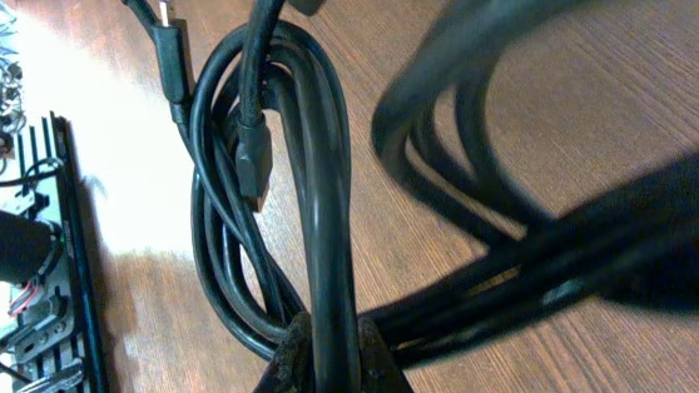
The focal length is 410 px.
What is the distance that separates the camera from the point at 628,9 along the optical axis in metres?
0.333

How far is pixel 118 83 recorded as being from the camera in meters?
0.512

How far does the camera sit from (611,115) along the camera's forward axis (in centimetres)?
30.6

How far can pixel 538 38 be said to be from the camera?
349 millimetres

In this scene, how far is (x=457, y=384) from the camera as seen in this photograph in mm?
275

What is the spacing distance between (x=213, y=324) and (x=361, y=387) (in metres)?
0.319

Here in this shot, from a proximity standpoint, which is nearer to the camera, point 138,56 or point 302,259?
point 302,259

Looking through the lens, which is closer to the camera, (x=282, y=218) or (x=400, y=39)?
(x=282, y=218)

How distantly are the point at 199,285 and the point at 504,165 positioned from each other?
0.282 metres

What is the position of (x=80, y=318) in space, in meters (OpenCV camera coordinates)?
(-0.249, 0.113, 0.370)

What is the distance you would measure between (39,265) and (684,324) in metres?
0.518

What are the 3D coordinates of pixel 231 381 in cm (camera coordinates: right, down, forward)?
(-9.6, 14.9, 32.6)

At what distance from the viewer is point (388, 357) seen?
7.2 centimetres

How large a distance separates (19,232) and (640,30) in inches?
22.15

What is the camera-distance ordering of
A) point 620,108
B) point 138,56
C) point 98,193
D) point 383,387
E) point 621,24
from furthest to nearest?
1. point 138,56
2. point 98,193
3. point 621,24
4. point 620,108
5. point 383,387

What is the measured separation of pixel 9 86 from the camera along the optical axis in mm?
1982

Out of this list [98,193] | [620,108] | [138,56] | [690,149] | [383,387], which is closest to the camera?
[383,387]

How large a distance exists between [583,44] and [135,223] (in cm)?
45.0

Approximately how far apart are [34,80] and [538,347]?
2.331ft

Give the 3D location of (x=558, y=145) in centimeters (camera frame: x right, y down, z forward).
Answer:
(15.9, -3.9, 31.1)

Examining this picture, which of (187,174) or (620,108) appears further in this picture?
(187,174)

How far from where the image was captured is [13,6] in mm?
679

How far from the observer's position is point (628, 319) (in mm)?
259
